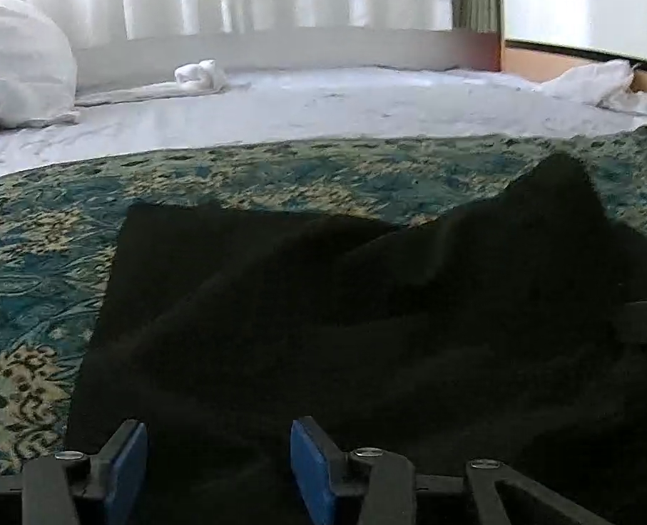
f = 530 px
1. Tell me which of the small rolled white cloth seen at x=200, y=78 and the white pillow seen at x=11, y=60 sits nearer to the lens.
The white pillow is the nearer one.
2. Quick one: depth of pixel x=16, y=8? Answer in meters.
The camera is 0.96 metres from pixel x=16, y=8.
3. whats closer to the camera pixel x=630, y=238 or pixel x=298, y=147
Pixel x=630, y=238 is nearer the lens.
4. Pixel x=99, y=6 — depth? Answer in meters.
1.44 metres, roughly.
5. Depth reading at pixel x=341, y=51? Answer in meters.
1.72 metres or so.
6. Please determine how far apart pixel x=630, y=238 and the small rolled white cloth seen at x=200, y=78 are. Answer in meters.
I get 1.11 metres.
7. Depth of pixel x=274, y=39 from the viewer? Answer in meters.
It's 1.64 metres away.
